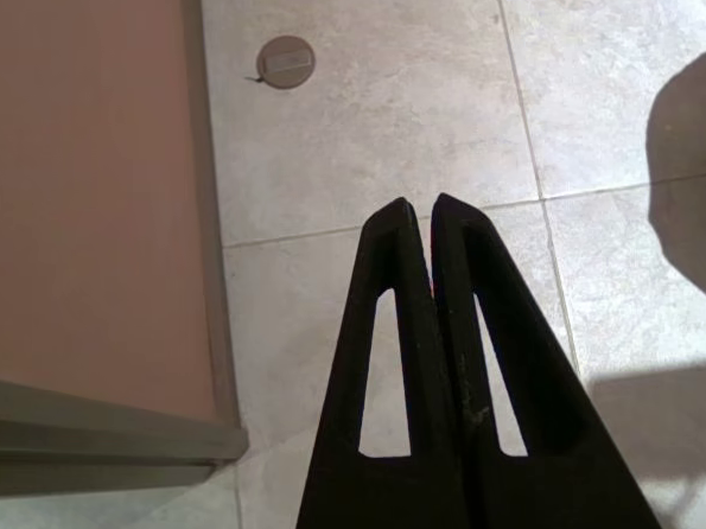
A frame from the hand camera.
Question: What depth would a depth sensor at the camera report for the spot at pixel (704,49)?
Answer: ~76 cm

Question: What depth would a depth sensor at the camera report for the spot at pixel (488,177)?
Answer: ~73 cm

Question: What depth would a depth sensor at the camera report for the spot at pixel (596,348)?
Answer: ~68 cm

